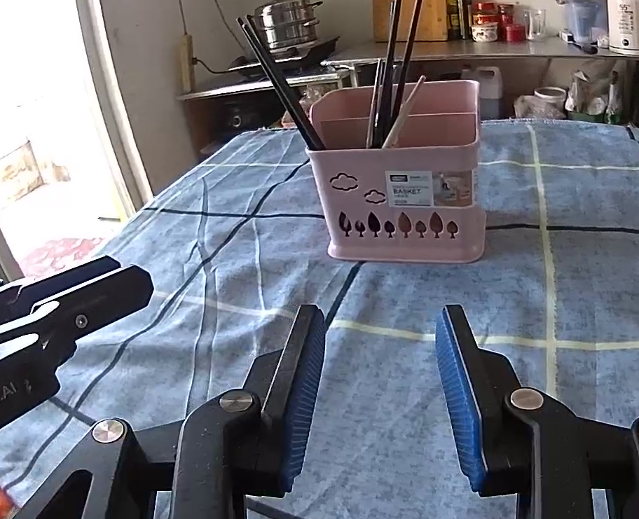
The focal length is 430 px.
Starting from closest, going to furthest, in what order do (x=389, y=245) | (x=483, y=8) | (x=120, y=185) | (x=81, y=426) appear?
(x=81, y=426)
(x=389, y=245)
(x=483, y=8)
(x=120, y=185)

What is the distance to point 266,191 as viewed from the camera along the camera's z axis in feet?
1.844

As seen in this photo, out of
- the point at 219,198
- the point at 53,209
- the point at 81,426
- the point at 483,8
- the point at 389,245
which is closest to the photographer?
the point at 81,426

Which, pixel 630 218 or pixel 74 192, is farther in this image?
pixel 74 192

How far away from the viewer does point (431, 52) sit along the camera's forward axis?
125.7cm

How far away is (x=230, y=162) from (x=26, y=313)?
579mm

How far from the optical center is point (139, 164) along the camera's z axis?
61.02 inches

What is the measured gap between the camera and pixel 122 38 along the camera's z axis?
1313 mm

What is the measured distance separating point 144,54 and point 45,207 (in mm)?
2292

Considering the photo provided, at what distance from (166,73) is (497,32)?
4.275 feet

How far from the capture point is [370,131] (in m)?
0.334

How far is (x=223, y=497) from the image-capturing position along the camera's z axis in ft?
0.196

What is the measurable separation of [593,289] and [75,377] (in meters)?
0.443

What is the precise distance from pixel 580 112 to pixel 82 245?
2.559m

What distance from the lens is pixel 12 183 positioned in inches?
130.78

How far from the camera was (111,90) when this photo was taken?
4.534 ft

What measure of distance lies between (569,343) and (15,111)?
155.33 inches

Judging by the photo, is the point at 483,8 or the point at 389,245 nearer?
the point at 389,245

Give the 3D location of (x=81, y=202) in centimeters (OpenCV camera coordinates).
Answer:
(-167.3, -34.3, 266.7)

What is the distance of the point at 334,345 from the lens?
317mm

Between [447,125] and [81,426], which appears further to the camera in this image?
[447,125]

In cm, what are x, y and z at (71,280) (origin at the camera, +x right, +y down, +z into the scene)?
(-11.5, 1.3, 17.6)

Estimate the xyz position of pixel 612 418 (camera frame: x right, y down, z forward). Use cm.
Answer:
(17.0, 10.2, 20.2)
